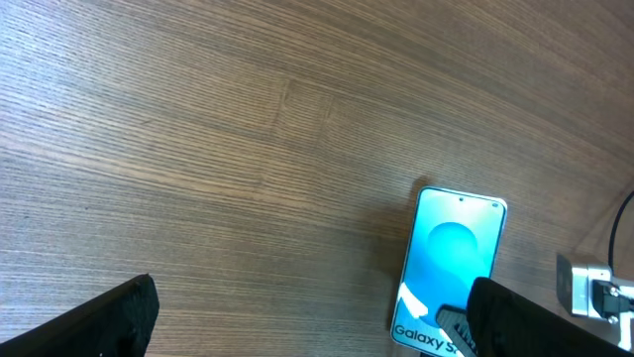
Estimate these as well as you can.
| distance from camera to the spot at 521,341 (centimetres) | 7 |
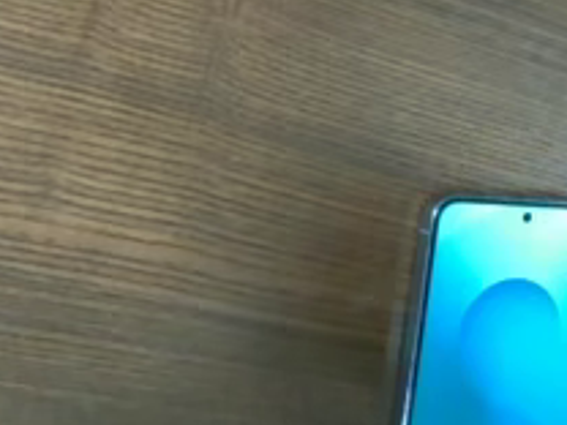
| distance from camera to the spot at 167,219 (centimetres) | 25 |
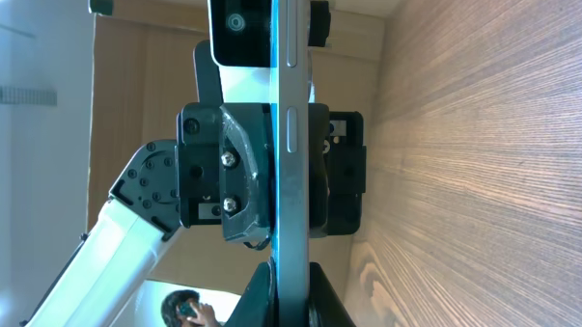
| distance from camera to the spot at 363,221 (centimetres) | 76 |
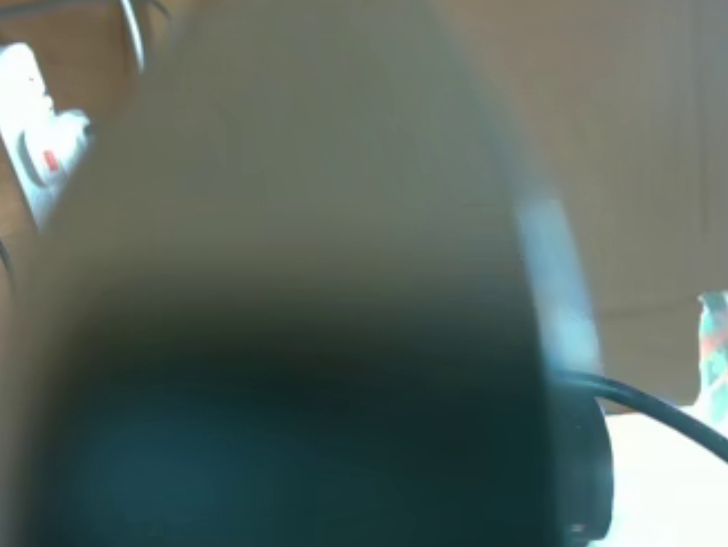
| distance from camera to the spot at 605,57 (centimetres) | 88 |
